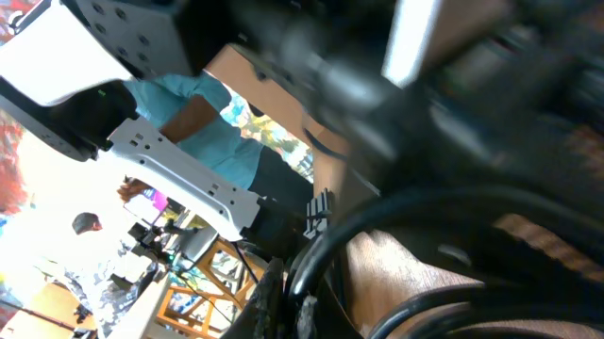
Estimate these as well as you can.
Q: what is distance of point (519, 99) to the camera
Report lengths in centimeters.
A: ~7.8 cm
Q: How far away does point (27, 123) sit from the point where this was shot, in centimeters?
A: ~29.2 cm
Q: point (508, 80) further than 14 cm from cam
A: no
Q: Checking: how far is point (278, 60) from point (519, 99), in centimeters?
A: ~8.4 cm
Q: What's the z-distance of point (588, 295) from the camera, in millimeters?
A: ~93 mm
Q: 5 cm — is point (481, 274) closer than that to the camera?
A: no
